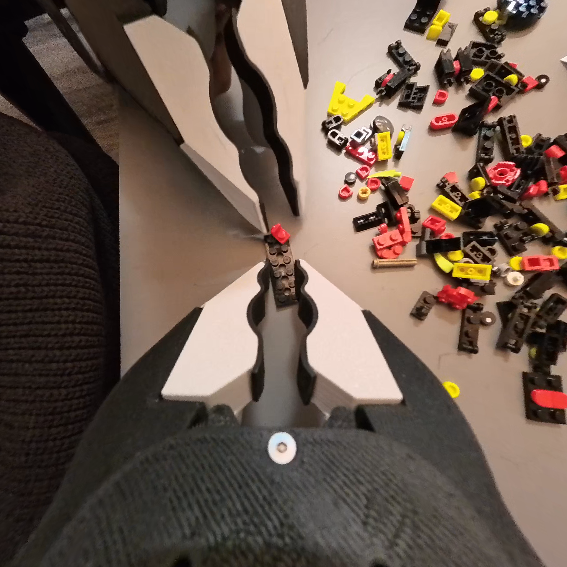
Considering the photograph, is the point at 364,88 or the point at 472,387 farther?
the point at 364,88

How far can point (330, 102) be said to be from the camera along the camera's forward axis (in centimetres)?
17.1

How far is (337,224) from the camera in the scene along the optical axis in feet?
0.519

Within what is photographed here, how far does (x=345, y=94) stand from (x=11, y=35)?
11.64 inches

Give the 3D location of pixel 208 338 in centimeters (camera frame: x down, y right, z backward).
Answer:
(1.9, -2.5, -8.1)

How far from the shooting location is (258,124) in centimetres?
15.0

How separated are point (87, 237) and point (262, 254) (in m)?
0.108

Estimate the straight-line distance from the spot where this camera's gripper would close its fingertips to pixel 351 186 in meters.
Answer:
0.070

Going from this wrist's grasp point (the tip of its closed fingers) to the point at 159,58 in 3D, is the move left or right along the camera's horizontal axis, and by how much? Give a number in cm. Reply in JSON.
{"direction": "left", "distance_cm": 5.0}

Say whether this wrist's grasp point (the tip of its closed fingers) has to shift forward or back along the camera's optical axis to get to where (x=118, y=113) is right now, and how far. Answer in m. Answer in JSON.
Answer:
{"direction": "forward", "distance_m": 0.044}

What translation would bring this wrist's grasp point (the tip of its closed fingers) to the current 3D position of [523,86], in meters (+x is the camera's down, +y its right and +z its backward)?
(-0.114, 0.156, -0.002)

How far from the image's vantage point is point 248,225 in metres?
0.166

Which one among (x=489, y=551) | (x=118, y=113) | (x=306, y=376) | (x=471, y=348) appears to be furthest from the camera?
(x=118, y=113)

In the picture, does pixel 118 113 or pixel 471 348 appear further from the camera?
pixel 118 113

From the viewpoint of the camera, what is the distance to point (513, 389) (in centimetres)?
12.9

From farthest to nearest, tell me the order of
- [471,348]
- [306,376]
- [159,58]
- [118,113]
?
[118,113] → [471,348] → [159,58] → [306,376]

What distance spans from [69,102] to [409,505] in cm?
179.6

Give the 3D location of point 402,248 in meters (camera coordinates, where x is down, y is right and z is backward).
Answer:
(-0.022, 0.074, -0.149)

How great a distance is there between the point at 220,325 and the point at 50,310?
0.333 ft

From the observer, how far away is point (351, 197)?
16.0cm

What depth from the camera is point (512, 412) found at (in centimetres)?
12.7

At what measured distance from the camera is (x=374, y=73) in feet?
0.572

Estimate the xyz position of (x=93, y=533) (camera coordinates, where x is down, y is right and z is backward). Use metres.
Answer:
(0.041, -0.031, -0.039)

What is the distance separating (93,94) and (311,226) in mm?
1615

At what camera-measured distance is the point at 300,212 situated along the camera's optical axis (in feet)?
0.513

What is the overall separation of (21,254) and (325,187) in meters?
0.173
